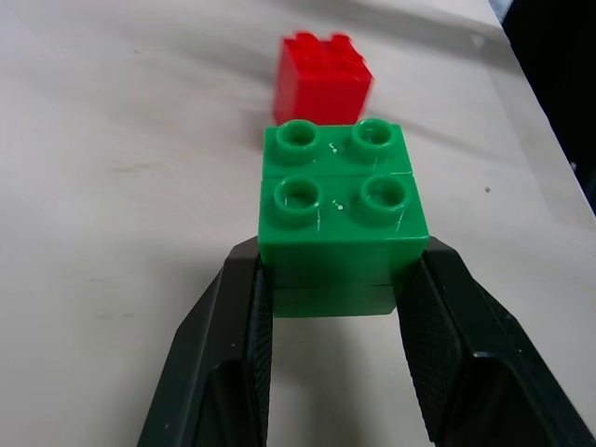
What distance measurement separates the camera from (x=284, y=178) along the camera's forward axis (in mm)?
83

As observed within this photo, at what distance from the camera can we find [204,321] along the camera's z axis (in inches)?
2.62

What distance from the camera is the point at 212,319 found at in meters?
0.064

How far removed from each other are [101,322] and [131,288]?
1.2 centimetres

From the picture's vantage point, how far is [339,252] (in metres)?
0.075

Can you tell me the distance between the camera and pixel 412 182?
0.081m

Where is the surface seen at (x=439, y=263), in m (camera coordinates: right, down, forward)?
(0.029, 0.008, 0.076)

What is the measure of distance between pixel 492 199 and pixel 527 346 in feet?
0.394

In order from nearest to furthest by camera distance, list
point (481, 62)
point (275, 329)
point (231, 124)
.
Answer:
point (275, 329)
point (231, 124)
point (481, 62)

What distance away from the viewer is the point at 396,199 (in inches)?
3.07

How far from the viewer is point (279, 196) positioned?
0.076 metres

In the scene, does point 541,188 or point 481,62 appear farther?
point 481,62

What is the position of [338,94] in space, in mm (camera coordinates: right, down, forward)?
(16, -50, 141)

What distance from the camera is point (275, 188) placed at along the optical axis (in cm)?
8.1

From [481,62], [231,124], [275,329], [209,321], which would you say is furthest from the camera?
[481,62]

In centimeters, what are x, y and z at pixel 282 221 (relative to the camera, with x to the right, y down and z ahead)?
(-0.3, -0.1, 7.5)

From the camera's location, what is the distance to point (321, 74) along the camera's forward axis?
0.136 metres

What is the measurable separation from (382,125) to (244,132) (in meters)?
0.086

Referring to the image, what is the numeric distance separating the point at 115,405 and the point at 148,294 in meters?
0.029

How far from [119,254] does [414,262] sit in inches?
3.40

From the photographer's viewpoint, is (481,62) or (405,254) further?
(481,62)

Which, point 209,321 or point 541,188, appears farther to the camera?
point 541,188
